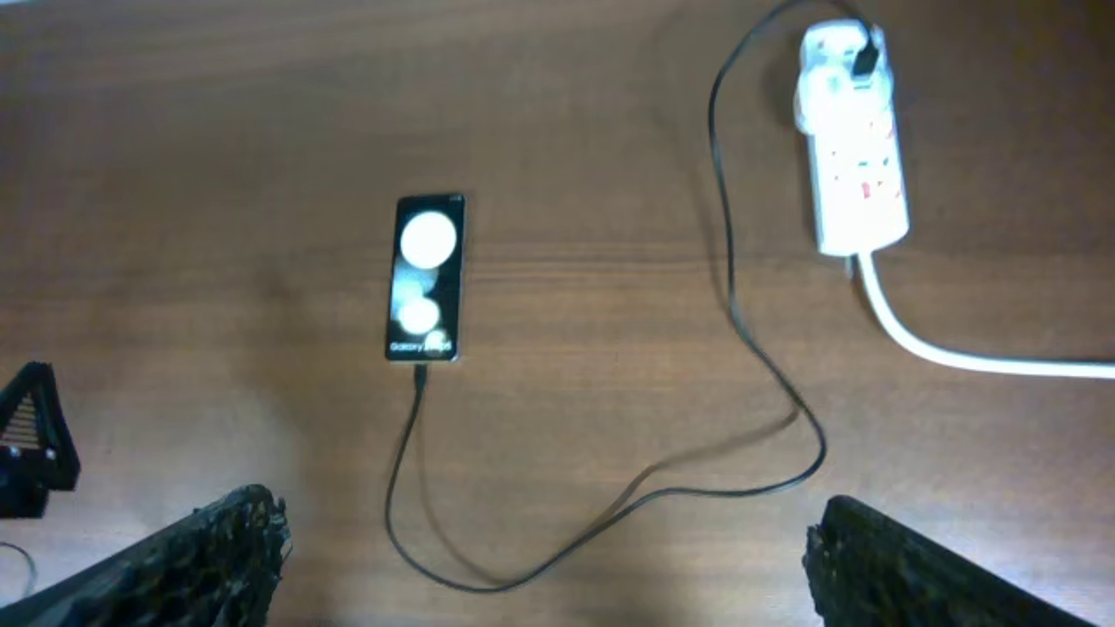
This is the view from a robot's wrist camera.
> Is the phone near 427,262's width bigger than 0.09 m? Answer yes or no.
no
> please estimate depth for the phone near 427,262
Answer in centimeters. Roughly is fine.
approximately 54 cm
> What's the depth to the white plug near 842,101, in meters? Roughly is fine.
approximately 0.45 m
